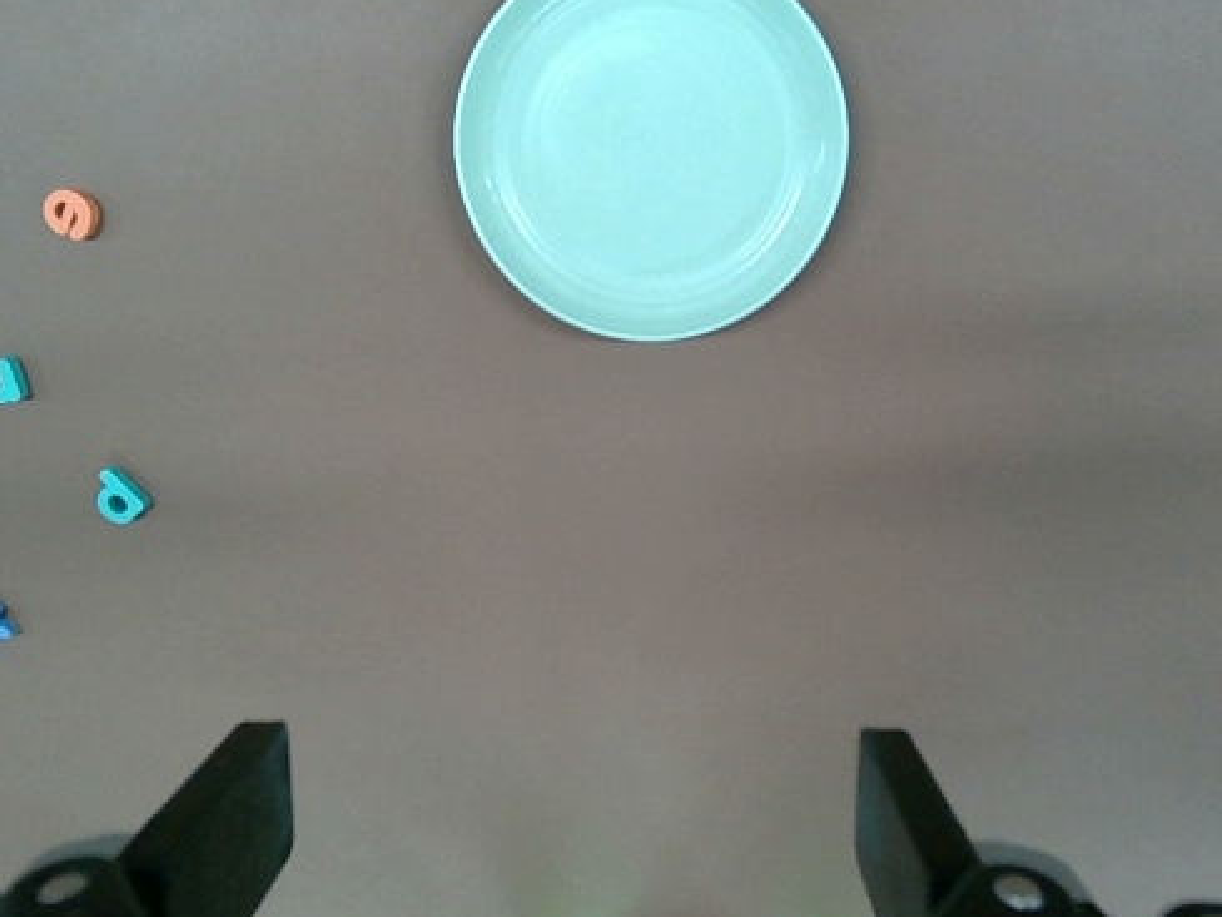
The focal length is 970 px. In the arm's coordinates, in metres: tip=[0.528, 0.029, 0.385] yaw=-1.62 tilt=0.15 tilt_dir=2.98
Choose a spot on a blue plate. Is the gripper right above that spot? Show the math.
Blue plate: pixel (649, 131)
Going straight down, the gripper lands at: (630, 330)
Gap right in the image ~ 0.011 m
Gap up in the image ~ 0.102 m
Image right, in the arm's axes = (cos(yaw), sin(yaw)) = (cos(-1.62), sin(-1.62)) = (-0.049, -0.999)
Image up, in the arm's axes = (-sin(yaw), cos(yaw)) = (0.999, -0.049)
Move = gap right * image right + gap up * image up = 0.011 * (-0.049, -0.999) + 0.102 * (0.999, -0.049) = (0.101, -0.016) m
New position = tip + move = (0.528, 0.029) + (0.101, -0.016) = (0.629, 0.013) m
Distance to move = sqrt(0.101**2 + (-0.016)**2) = 0.102 m
Lined up (within 0.02 m)? 0.102 >= 0.02, so no
